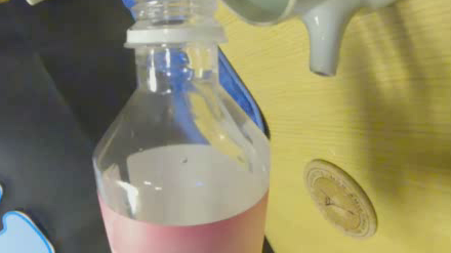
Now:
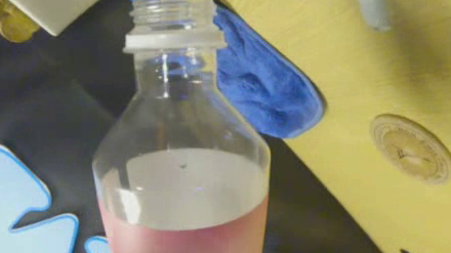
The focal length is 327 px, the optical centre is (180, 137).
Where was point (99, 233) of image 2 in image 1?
[25, 209]
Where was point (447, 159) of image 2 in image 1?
[371, 216]
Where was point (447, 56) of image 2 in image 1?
[399, 117]
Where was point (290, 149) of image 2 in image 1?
hidden
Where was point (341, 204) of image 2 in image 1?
hidden
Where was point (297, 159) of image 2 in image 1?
hidden
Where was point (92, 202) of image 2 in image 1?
[17, 177]
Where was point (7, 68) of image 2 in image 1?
out of view
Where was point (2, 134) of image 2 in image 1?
out of view
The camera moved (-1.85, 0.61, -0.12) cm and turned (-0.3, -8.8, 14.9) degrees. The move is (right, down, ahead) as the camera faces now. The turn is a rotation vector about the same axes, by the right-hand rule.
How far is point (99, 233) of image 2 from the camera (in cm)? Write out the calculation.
Same point in image 1: (25, 209)
Lens distortion: too large to triangulate
Estimated depth ~ 57.5 cm
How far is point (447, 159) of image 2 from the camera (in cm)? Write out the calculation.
Same point in image 1: (371, 216)
Lens distortion: too large to triangulate
Estimated depth ~ 23.8 cm
